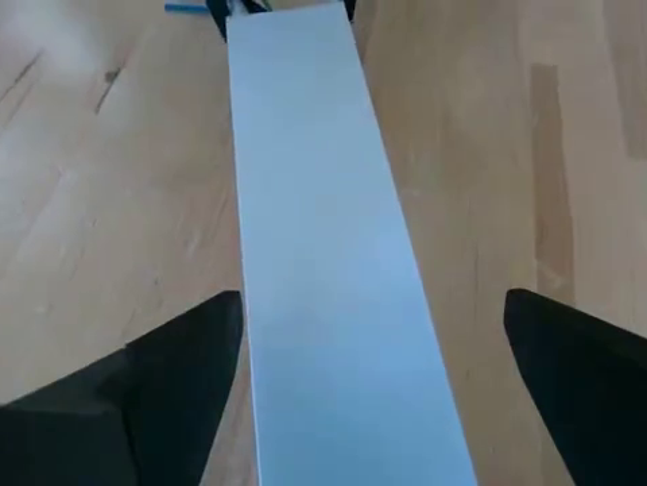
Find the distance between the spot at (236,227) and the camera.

Somewhere near 7.7 inches.

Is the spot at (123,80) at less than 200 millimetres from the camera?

No

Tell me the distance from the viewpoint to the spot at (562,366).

Close to 3.3 inches.

